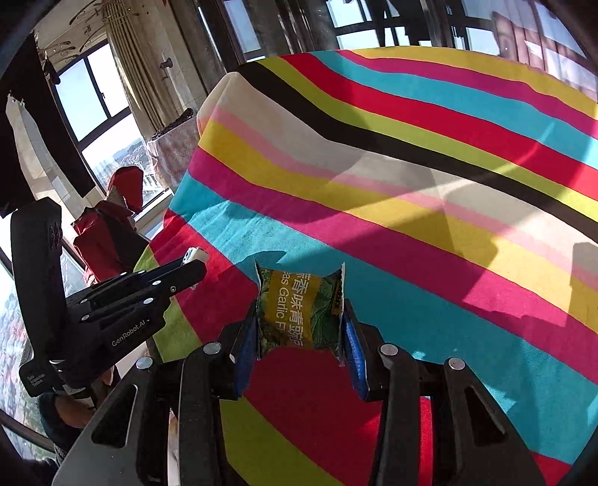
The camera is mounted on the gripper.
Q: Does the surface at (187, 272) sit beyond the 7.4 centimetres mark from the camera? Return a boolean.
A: true
